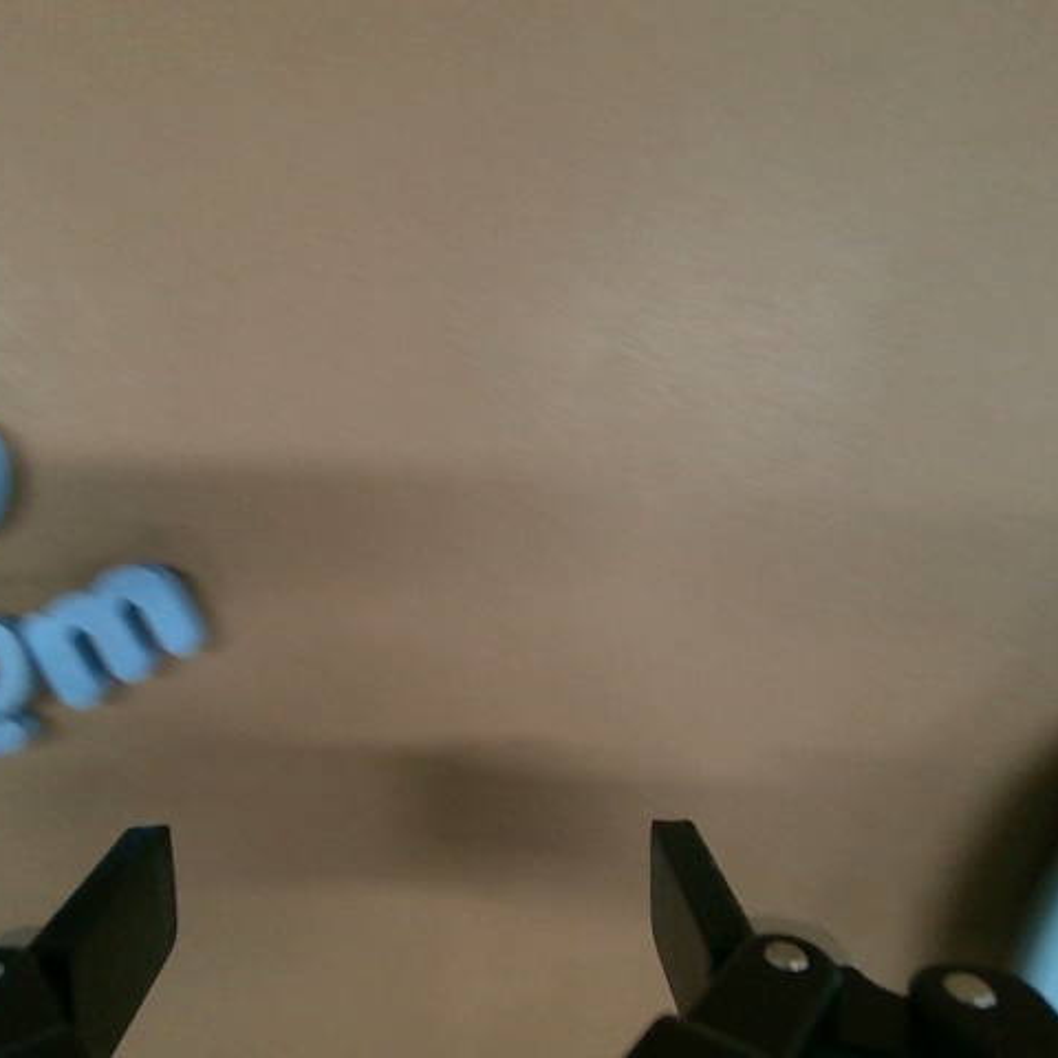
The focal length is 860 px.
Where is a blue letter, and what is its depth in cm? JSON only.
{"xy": [102, 629], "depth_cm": 19.8}
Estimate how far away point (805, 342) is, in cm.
19.9
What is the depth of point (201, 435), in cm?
20.1
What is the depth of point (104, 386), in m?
0.200
